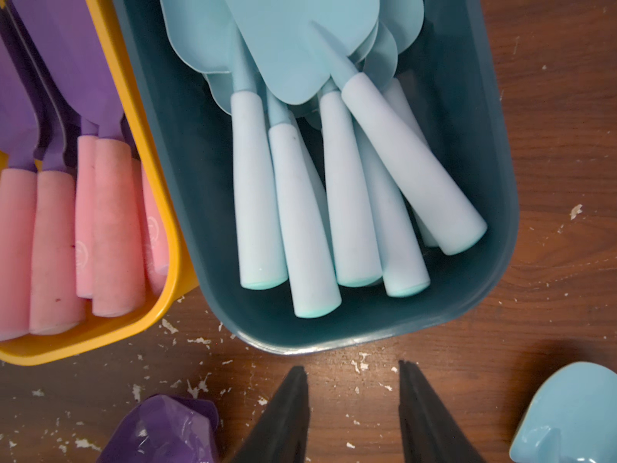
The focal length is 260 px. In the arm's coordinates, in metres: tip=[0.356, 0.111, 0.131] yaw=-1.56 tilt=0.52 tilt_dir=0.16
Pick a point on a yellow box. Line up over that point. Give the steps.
Yellow box: pixel (32, 349)
Where the gripper would land: (344, 339)
Error right in the image ≈ -0.197 m
Error up in the image ≈ -0.017 m
Image right, in the arm's axes = (cos(yaw), sin(yaw)) = (cos(-1.56), sin(-1.56)) = (0.011, -1.000)
Image up, in the arm's axes = (-sin(yaw), cos(yaw)) = (1.000, 0.011)
Move = error right * image right + error up * image up = -0.197 * (0.011, -1.000) + (-0.017) * (1.000, 0.011) = (-0.019, 0.197) m
Target = tip + move = (0.356, 0.111) + (-0.019, 0.197) = (0.337, 0.308) m
Length of the move = sqrt((-0.019)^2 + 0.197^2) = 0.198 m
Lined up already (within 0.02 m)? 0.198 >= 0.02, so no
